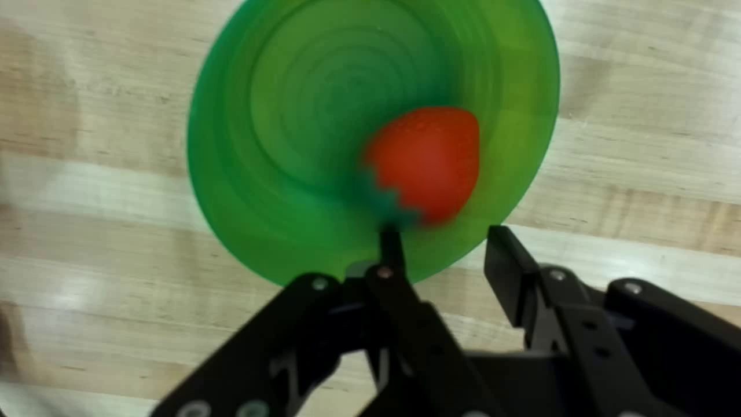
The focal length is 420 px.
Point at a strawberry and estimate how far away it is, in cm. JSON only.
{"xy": [431, 162], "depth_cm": 15.7}
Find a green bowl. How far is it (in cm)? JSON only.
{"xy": [325, 103], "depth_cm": 18.1}
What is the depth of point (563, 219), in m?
0.205
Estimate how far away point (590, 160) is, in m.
0.196
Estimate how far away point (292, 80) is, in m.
0.176
